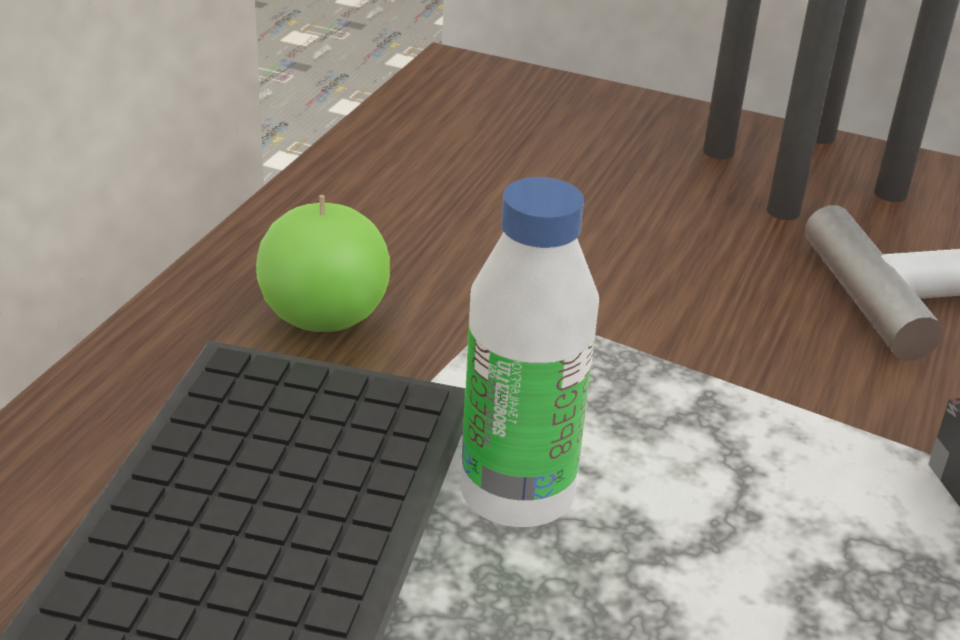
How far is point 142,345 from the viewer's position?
645 mm

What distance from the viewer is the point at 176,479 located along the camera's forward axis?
54.7 centimetres

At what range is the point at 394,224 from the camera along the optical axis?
750 millimetres

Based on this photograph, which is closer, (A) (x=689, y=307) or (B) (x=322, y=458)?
(B) (x=322, y=458)

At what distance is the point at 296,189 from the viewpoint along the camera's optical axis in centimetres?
77.7

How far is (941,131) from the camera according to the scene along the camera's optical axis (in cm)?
89.7

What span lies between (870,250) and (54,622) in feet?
1.470

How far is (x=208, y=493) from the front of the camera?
1.771 feet

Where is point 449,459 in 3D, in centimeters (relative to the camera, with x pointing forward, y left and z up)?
(57.7, 1.3, -6.1)

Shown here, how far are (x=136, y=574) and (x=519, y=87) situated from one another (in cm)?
50.6

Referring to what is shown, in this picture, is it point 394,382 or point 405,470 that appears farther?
point 394,382

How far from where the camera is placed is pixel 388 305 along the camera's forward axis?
683 mm

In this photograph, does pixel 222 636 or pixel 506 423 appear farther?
pixel 506 423

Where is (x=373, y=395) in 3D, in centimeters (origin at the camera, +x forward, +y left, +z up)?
(59.4, 4.8, -3.4)

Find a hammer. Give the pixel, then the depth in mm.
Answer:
(886, 281), 677 mm

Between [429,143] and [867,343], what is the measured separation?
30.4cm

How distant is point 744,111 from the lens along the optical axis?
0.893 meters
